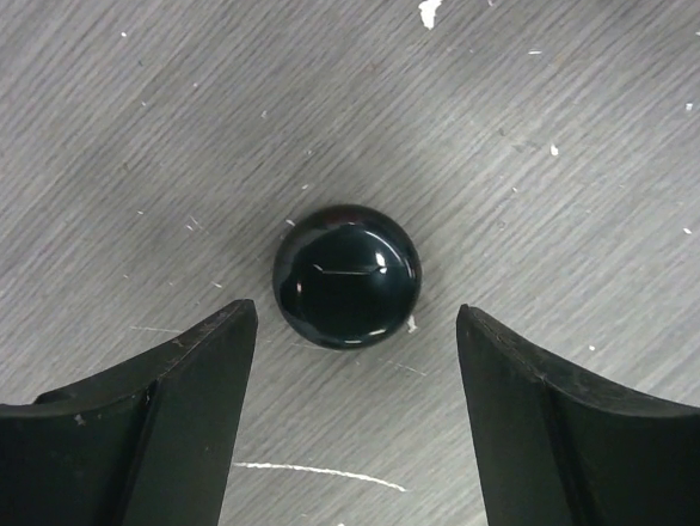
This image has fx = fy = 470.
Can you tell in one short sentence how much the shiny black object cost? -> No, I can't tell its price from the photo.
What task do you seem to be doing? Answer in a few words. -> Probably picking up a round black object.
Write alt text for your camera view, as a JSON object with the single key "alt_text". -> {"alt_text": "A glossy, round black object on a scuffed grey surface, with two dark gripper fingers at the lower corners."}
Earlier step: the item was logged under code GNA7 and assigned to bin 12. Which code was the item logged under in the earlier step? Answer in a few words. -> Code GNA7.
how far apart the point @ (347,276) and the spot at (35,353)
Answer in a sentence. -> It's about 11.8 centimetres.
